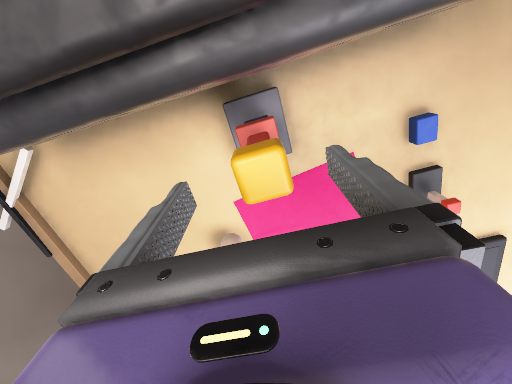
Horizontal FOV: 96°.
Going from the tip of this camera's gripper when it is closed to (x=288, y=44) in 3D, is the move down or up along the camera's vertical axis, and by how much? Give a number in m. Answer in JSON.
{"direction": "up", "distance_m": 0.123}

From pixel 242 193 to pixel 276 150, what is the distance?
0.053 meters

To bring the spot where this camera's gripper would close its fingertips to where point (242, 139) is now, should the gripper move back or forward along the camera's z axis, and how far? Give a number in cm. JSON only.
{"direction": "forward", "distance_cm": 13.6}

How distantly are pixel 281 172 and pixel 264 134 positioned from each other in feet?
0.350

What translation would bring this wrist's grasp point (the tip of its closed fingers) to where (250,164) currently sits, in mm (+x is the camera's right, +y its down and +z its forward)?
(-6, -13, 21)

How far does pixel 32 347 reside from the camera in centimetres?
94.9

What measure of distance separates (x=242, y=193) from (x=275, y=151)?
51mm

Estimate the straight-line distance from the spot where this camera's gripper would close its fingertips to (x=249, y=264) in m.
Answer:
0.123

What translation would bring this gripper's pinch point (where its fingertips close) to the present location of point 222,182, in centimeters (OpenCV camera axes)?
(-7.4, -1.0, 31.7)

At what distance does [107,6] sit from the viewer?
161mm

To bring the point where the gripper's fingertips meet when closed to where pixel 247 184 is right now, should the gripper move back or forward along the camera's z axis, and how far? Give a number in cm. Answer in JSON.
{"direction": "forward", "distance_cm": 3.0}

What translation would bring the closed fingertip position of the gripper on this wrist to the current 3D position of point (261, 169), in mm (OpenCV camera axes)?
(4, -9, 23)

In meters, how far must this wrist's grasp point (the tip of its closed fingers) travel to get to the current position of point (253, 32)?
0.129

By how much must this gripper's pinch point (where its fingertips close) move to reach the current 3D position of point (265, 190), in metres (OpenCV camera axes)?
(0.008, 0.010, 0.032)

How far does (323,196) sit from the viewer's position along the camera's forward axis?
0.518m

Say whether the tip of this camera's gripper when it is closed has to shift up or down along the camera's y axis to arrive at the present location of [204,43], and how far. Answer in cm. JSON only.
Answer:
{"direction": "up", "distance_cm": 12.0}

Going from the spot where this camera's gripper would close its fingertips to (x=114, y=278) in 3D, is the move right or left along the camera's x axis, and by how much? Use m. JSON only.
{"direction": "left", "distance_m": 0.049}

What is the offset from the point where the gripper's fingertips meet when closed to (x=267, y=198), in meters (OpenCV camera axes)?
(0.010, 0.017, 0.037)

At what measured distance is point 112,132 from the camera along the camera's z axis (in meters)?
0.455

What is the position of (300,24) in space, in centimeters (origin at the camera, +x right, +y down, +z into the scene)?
(3.8, -14.5, 20.0)
